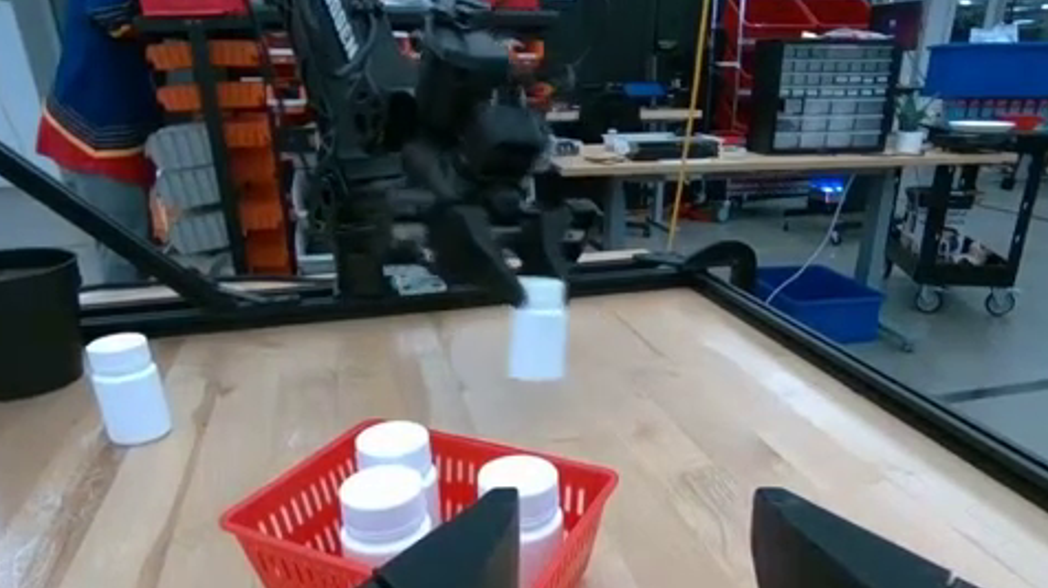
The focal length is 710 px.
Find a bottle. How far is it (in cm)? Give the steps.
Pixel: (128, 388)
Opposite edges: (112, 336), (144, 441)
Apparent size = sqrt((144 - 112)^2 + (441 - 336)^2) = 110 px
True size: about 7.4 cm
Distance = focal length * true size / apparent size = 710 * 7.4 / 110 = 47.8 cm
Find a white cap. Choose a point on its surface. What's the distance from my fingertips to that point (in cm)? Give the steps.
Where the fingertips would meet: at (631, 514), depth: about 10.9 cm
White cap: at (381, 490), depth: about 30.4 cm
Ahead = object depth - fingertip depth = 30.4 - 10.9 = 19.5 cm
Right of the fingertips: about -8.8 cm
Down from the fingertips: about 2.3 cm
Straight-line distance = sqrt(ahead^2 + right^2 + down^2) = sqrt(19.5^2 + (-8.8)^2 + 2.3^2) = 21.5 cm
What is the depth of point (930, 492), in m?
0.43
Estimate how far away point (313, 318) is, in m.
0.71
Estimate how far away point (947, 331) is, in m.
2.99
